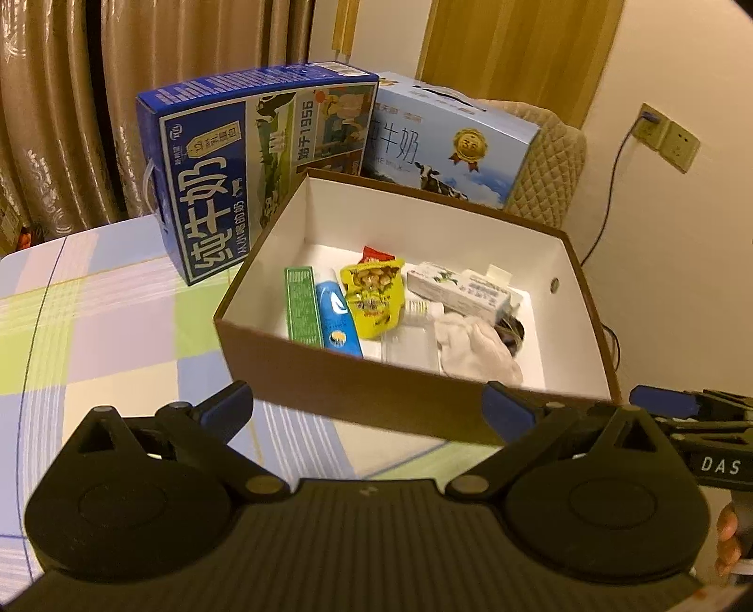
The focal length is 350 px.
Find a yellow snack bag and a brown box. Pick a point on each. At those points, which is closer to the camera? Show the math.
Yellow snack bag: at (375, 294), depth ≈ 39.4 cm
Brown box: at (333, 215), depth ≈ 44.3 cm
Compare the depths: 39.4 < 44.3
Answer: yellow snack bag
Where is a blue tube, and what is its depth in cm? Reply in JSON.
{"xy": [338, 328], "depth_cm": 37.5}
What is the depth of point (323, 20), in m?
0.86
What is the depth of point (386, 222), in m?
0.44
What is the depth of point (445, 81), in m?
0.52
